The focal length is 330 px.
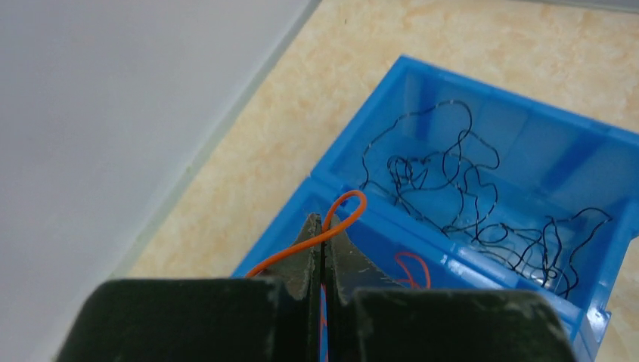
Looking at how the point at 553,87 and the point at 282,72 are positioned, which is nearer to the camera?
the point at 553,87

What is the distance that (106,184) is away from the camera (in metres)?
0.365

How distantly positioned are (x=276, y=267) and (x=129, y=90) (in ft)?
1.139

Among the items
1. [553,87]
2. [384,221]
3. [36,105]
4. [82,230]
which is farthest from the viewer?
[553,87]

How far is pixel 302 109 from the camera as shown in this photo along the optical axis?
0.452 meters

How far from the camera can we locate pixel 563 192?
304 mm

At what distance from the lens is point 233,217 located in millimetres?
395

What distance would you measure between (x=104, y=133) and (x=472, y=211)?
1.291ft

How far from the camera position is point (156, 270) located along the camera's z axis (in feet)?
1.255

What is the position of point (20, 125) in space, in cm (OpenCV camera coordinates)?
(-25.5, -4.8, 27.9)

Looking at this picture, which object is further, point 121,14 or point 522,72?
point 522,72

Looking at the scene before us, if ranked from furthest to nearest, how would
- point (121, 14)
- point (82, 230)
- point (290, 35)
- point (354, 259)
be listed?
point (290, 35)
point (82, 230)
point (121, 14)
point (354, 259)

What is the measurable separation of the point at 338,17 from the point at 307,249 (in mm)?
511

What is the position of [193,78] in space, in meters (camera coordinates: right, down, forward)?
(-0.161, -0.132, 0.420)

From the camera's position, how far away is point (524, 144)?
11.42 inches

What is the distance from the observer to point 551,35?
0.428 metres

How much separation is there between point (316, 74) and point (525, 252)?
0.346m

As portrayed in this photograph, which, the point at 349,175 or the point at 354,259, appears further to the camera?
the point at 349,175

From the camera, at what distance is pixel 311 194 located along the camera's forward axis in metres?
0.262

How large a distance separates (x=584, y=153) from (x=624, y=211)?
6.0cm

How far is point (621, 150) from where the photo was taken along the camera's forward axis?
238 mm

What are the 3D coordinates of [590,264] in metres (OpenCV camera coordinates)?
(0.225, 0.070, 0.265)

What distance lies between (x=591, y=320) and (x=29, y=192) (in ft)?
1.576
